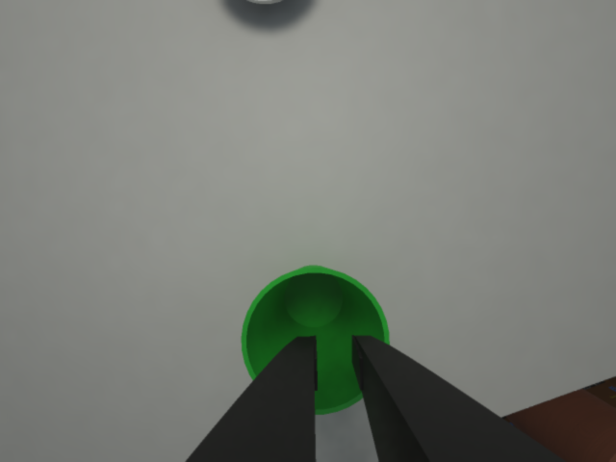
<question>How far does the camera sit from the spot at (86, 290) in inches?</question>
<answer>10.8 in</answer>
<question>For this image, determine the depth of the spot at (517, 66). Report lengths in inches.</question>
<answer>10.5 in</answer>
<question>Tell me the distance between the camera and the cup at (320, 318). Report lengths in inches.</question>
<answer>10.5 in</answer>
